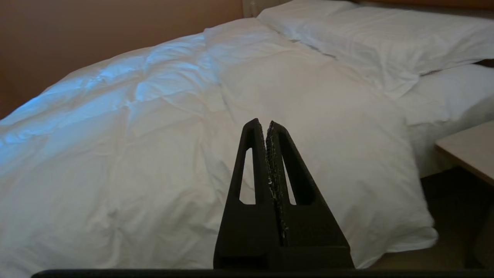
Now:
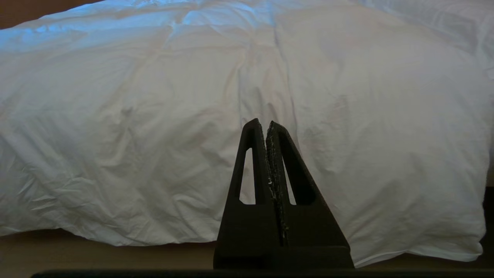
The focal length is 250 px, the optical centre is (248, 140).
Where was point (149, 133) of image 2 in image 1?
[139, 227]
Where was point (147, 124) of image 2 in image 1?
[134, 219]
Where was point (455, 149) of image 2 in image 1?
[389, 167]
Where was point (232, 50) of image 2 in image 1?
[190, 125]
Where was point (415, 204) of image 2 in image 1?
[374, 217]
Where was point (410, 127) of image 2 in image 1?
[351, 160]
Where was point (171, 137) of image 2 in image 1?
[160, 224]
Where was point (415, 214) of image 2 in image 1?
[378, 225]
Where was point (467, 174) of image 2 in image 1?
[404, 183]
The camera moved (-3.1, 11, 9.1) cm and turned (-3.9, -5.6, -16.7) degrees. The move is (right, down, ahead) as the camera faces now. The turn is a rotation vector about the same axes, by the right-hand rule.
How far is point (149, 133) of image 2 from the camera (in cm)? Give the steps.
In image 1: (139, 227)
Lens distortion: small
With the camera's turn undone = (139, 227) rotated by (3.9, 5.6, 16.7) degrees = (152, 176)
Parallax in y = 176 - 133 = 43 px
Pixels from centre = 176 - 140 = 36 px
Depth = (focal length * move down - pixels from centre * move ahead) / parallax = (250 * 11 - 36 * 9.1) / 43 = (2750 - 327.6) / 43 = 2422.4 / 43 = 56.3 cm
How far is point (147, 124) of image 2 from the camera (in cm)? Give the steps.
In image 1: (134, 219)
Lens distortion: small
With the camera's turn undone = (134, 219) rotated by (3.9, 5.6, 16.7) degrees = (149, 168)
Parallax in y = 168 - 124 = 44 px
Pixels from centre = 168 - 140 = 28 px
Depth = (focal length * move down - pixels from centre * move ahead) / parallax = (250 * 11 - 28 * 9.1) / 44 = (2750 - 254.8) / 44 = 2495.2 / 44 = 56.7 cm
